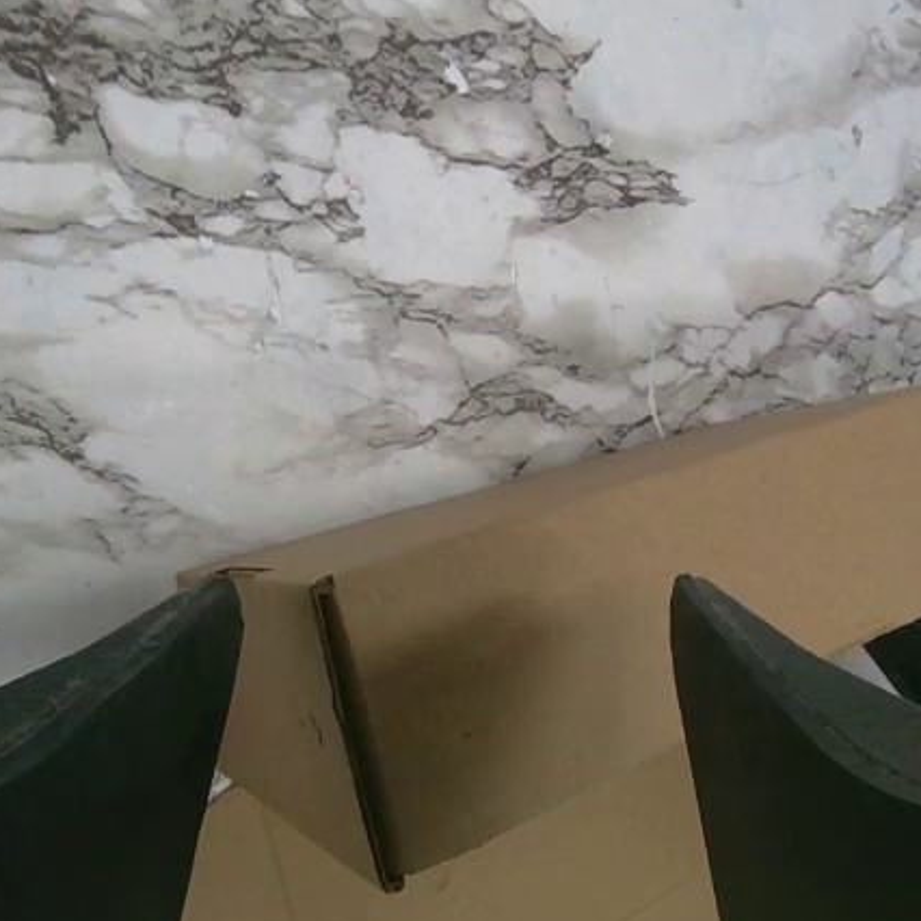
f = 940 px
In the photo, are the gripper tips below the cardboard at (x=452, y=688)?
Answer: no
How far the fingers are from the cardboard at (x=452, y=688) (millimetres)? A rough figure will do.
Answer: 16 millimeters
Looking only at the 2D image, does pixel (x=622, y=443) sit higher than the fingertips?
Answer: yes
